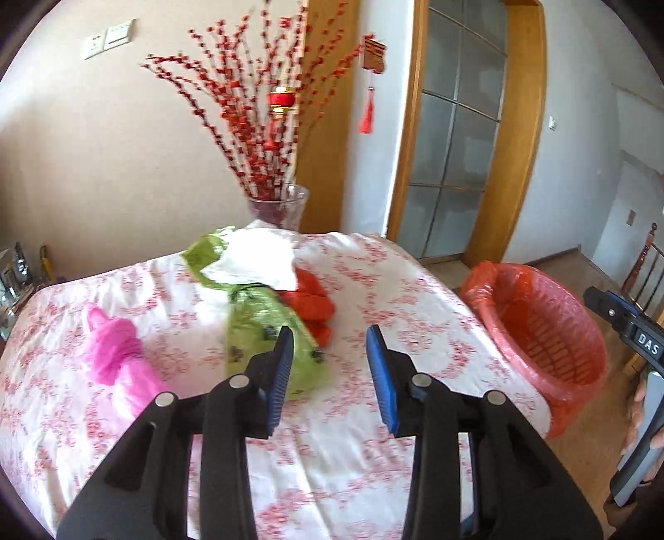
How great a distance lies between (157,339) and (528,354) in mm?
646

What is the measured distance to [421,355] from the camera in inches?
9.45

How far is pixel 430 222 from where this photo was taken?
145.6cm

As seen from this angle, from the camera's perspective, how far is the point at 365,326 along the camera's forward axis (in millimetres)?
270

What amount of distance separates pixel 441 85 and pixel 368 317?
1316 millimetres

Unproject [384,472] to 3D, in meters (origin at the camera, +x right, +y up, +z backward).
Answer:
(0.040, -0.148, -0.141)

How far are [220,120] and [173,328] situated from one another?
59.8 cm

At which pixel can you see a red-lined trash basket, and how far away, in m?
[543,328], 0.375 m

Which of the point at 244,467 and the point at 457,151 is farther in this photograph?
the point at 457,151

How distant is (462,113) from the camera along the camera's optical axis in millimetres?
1078

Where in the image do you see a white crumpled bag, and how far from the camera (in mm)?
(256, 259), 236 mm

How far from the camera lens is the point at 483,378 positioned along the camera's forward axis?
8.44 inches

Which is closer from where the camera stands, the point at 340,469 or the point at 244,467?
the point at 244,467

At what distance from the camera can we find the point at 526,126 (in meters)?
0.982

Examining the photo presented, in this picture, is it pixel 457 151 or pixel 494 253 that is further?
pixel 494 253

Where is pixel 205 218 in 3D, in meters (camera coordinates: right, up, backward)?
(-0.389, 0.165, -0.720)

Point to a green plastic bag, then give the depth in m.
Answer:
(265,324), 0.225 m

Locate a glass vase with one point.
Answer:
(280,208)

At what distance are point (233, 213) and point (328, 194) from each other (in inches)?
12.15

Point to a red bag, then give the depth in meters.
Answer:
(313, 304), 0.239 meters

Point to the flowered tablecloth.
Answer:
(333, 464)

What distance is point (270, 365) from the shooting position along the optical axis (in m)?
0.087

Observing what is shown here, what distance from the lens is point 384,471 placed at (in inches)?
5.61
